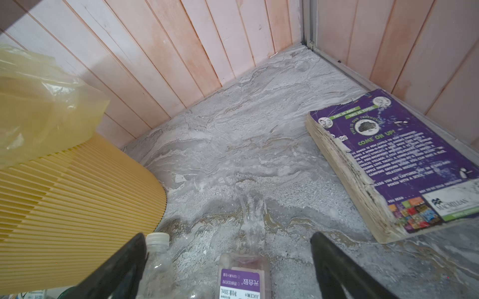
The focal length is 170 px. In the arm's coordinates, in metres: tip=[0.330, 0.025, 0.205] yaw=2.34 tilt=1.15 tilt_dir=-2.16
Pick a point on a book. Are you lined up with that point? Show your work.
Book: pixel (404, 166)
Spot straight below the gripper: (283, 263)
Error right in the image: about 0.175 m
Error up in the image: about 0.091 m
Image right, in the arm's axes = (cos(yaw), sin(yaw)) = (cos(2.34), sin(2.34)) = (-0.696, 0.718)
Image up, in the arm's axes = (-sin(yaw), cos(yaw)) = (-0.718, -0.696)
Move = error right * image right + error up * image up = 0.175 * (-0.696, 0.718) + 0.091 * (-0.718, -0.696) = (-0.187, 0.062) m
New position = tip + move = (0.330, 0.025) + (-0.187, 0.062) = (0.143, 0.087) m
Distance to move = sqrt((-0.187)^2 + 0.062^2) = 0.197 m
Lined up (within 0.02 m)? 0.197 >= 0.02, so no
